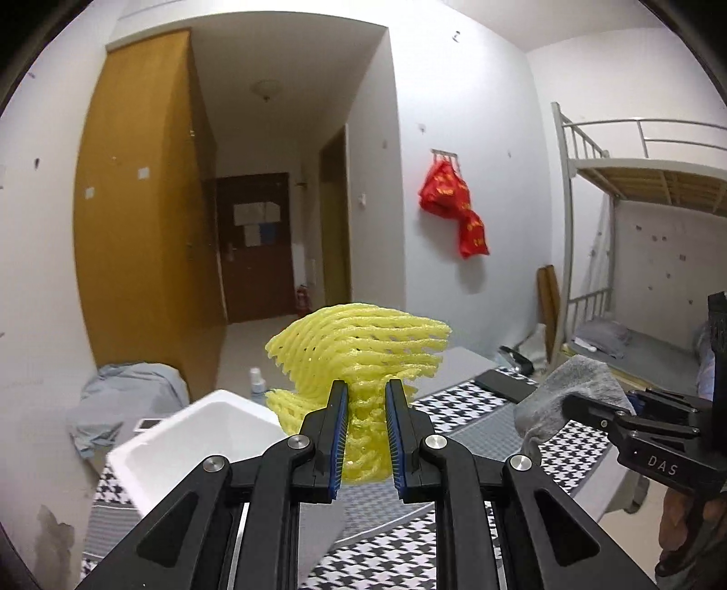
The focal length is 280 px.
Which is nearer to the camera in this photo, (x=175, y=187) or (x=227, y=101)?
(x=175, y=187)

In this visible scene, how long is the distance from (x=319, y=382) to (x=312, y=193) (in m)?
3.300

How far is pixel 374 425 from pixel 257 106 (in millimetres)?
3228

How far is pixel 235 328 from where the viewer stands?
3.431 m

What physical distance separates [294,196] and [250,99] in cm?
169.2

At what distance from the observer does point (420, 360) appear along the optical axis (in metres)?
0.130

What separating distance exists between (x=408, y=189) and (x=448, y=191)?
0.215 meters

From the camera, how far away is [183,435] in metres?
0.240

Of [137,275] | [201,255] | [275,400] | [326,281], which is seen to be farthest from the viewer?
[326,281]

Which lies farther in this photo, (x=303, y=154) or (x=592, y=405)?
(x=303, y=154)

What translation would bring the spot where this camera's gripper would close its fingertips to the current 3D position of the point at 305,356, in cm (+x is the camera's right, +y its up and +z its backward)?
(-2.8, 1.6, 0.0)

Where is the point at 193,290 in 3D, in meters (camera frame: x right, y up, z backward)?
(-1.255, 0.185, -1.766)

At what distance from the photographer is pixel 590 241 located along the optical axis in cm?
169.6

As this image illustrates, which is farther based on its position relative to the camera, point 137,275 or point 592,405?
point 137,275

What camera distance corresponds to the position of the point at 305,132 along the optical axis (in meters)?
3.058

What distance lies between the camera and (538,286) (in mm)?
2085

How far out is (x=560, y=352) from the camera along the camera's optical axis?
128.0 centimetres

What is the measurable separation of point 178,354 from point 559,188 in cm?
308.3

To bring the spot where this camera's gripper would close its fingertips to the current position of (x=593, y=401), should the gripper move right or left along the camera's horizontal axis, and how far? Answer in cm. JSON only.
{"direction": "right", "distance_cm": 15.0}

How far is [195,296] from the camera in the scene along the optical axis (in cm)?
179.8

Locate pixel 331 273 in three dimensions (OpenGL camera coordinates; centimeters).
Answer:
(-36.8, 44.9, -295.2)

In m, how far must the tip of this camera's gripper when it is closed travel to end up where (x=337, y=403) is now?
0.030

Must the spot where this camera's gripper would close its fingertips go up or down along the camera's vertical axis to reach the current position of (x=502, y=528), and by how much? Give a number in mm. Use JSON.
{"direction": "down", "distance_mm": 24}

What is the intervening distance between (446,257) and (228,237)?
117.96 inches

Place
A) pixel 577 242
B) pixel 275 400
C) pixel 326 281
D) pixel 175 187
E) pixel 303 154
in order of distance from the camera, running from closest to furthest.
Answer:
pixel 275 400
pixel 175 187
pixel 577 242
pixel 326 281
pixel 303 154

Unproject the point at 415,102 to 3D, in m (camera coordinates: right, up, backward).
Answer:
(0.296, 1.256, -1.271)

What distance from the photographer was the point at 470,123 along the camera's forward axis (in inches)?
56.87
